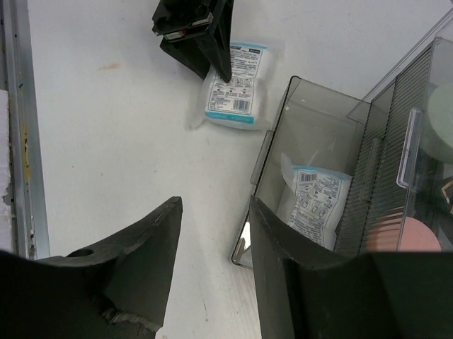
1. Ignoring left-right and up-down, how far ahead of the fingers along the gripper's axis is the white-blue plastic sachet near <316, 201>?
Approximately 3.4 inches.
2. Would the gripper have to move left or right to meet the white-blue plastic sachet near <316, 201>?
Right.
